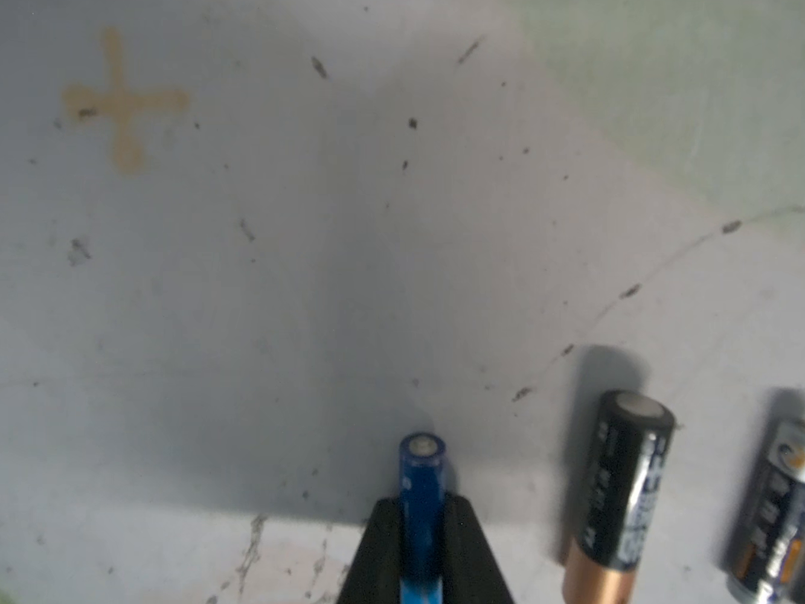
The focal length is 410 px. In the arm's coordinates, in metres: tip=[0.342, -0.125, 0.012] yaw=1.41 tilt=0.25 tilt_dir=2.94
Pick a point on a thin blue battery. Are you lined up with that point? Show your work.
Thin blue battery: at (422, 468)
Where the gripper would land: (421, 501)
Gap right in the image ≈ 0.000 m
Gap up in the image ≈ 0.013 m
Image right, in the arm's axes = (cos(yaw), sin(yaw)) = (cos(1.41), sin(1.41)) = (0.160, 0.987)
Image up, in the arm's axes = (-sin(yaw), cos(yaw)) = (-0.987, 0.160)
Move = gap right · image right + gap up · image up = 0.000 · (0.160, 0.987) + 0.013 · (-0.987, 0.160) = (-0.013, 0.002) m
Target = tip + move = (0.342, -0.125) + (-0.013, 0.002) = (0.329, -0.123) m
Length of the move = √((-0.013)² + 0.002²) = 0.013 m
Lined up (within 0.02 m)? 0.013 < 0.02, so yes
